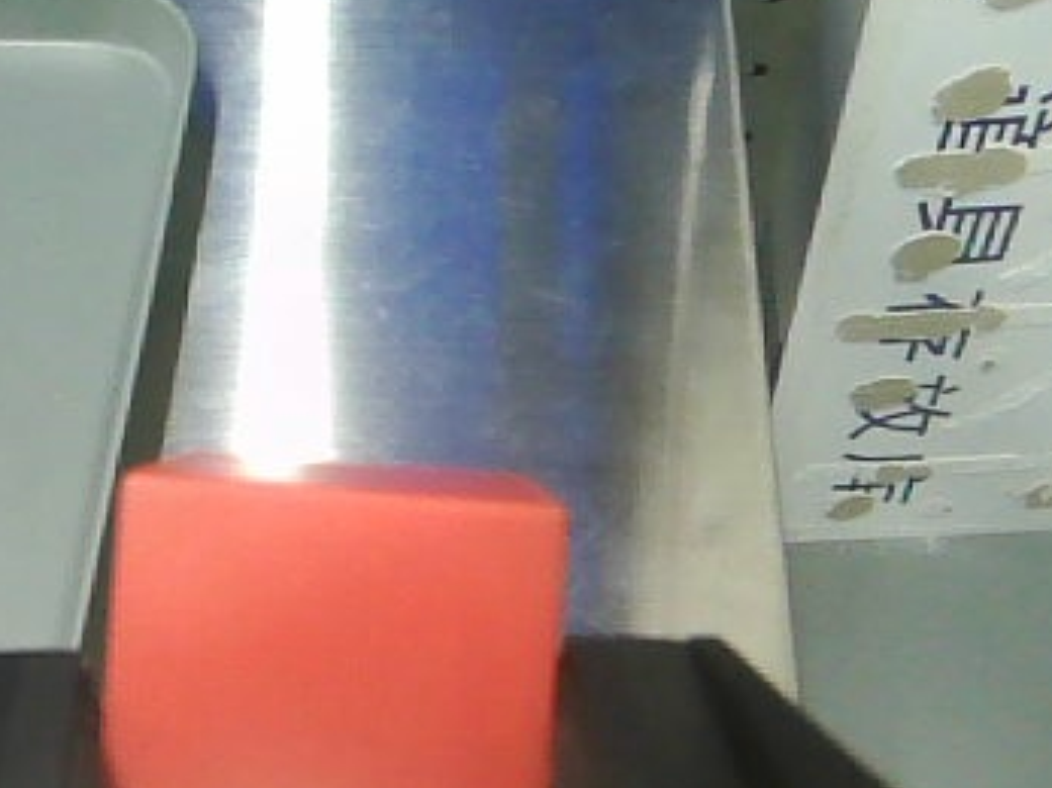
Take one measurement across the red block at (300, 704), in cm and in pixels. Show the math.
Physical span ≈ 3.1 cm
Opposite edges: (107, 693), (552, 720)
Apparent span = √((552 − 107)² + (720 − 693)²) = 446 px
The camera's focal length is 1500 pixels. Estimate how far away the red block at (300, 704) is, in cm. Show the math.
Distance = focal length × physical span ÷ apparent span = 1500 × 3.1 ÷ 446 = 10.4 cm
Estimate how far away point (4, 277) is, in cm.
36.0
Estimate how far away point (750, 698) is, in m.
0.098
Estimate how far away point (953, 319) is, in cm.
95.3
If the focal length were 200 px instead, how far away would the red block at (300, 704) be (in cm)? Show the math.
Distance = focal length × physical span ÷ apparent span = 200 × 3.1 ÷ 446 = 1.4 cm
